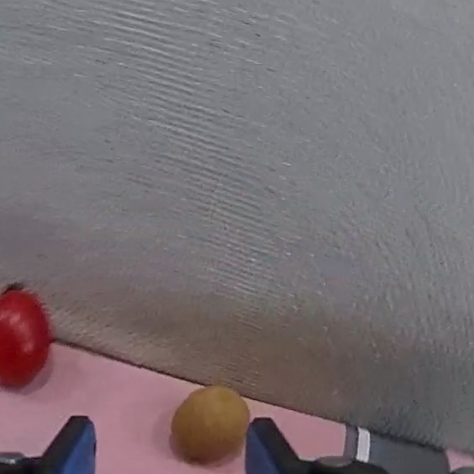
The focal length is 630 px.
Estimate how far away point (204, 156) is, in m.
0.21
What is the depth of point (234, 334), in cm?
24.1
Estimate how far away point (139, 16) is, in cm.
19.4
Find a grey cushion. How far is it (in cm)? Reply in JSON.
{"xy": [224, 54], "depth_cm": 19.6}
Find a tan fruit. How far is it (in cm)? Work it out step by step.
Location: (209, 423)
Edges: (200, 465), (218, 385)
Apparent span = sqrt((218 - 200)**2 + (465 - 385)**2) = 82 px
Actual span ~ 2.6 cm
Depth = focal length * actual span / apparent span = 630 * 2.6 / 82 = 20.0 cm
